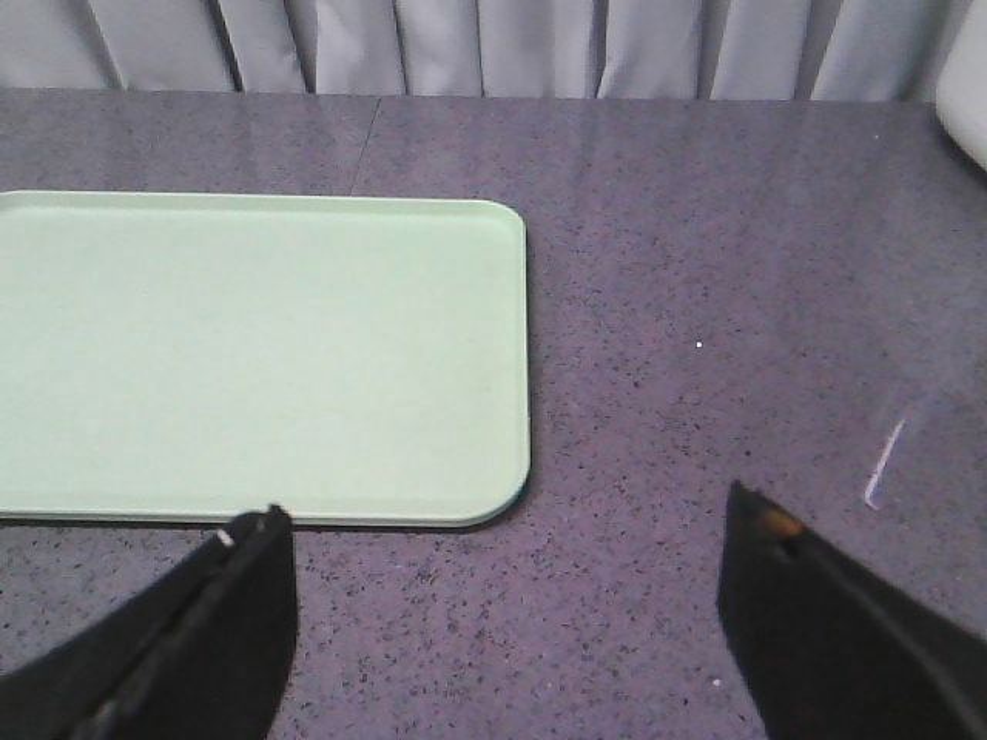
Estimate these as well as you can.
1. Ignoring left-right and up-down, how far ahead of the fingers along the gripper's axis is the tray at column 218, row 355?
about 29.5 cm
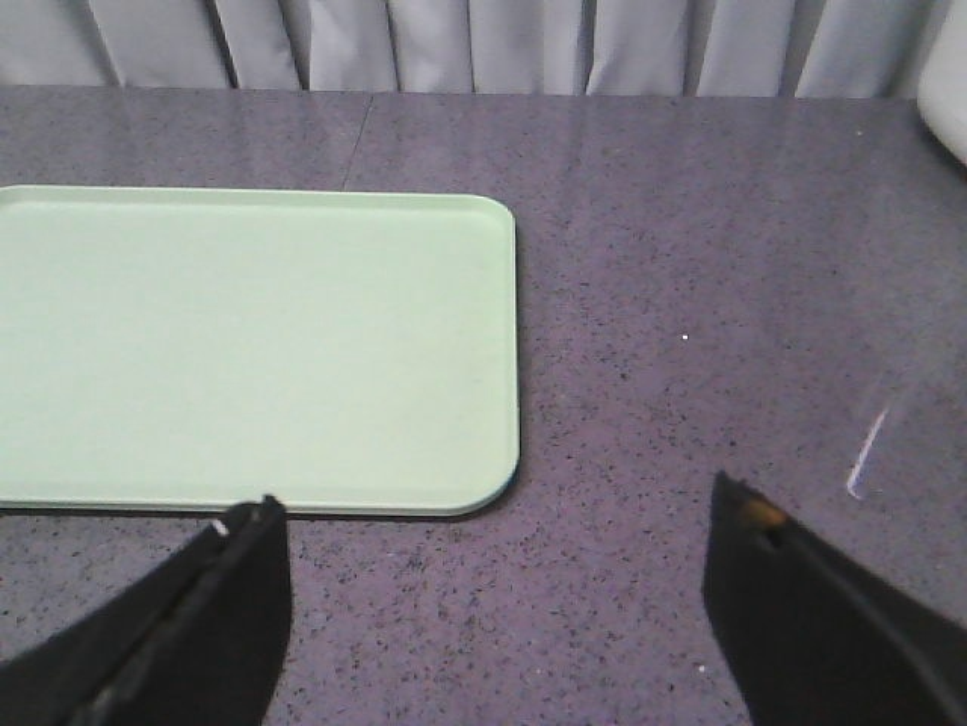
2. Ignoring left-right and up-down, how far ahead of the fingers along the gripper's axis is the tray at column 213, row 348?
about 29.4 cm
